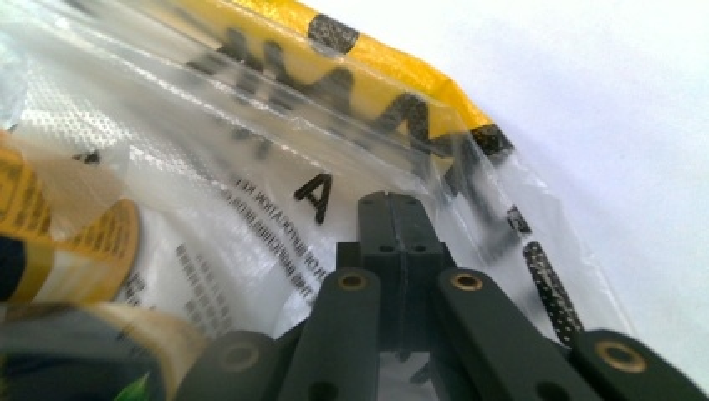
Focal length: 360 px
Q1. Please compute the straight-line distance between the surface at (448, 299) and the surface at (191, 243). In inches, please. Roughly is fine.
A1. 3 inches

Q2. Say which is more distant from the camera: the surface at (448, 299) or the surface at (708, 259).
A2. the surface at (708, 259)

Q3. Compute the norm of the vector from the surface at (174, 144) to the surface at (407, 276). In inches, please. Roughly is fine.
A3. 4 inches

